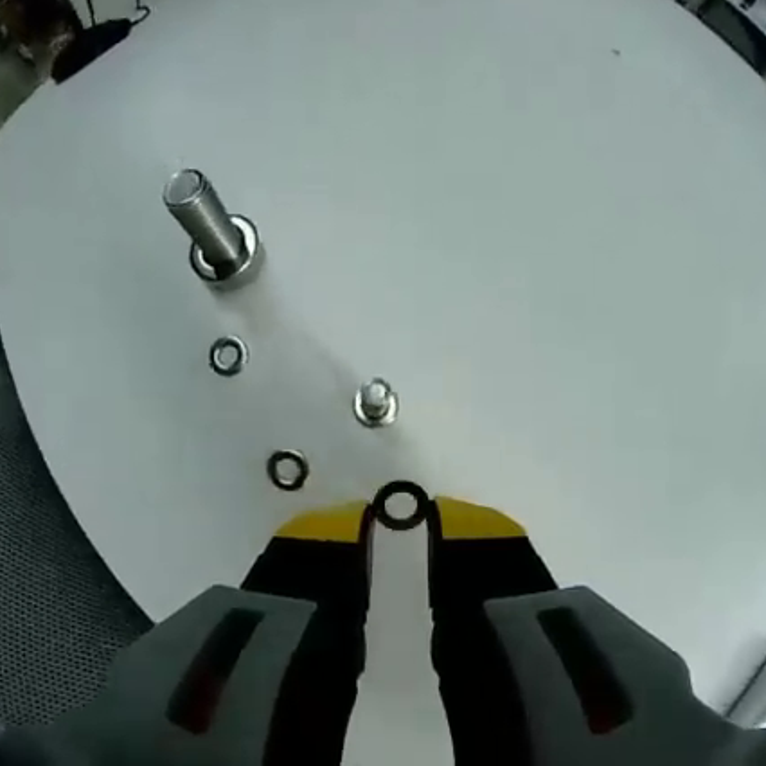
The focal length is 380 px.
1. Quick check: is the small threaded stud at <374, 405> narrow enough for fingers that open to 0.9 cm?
No.
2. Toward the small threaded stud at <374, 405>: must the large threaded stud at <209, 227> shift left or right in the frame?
Right.
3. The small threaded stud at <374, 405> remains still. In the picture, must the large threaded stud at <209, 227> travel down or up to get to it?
Down.
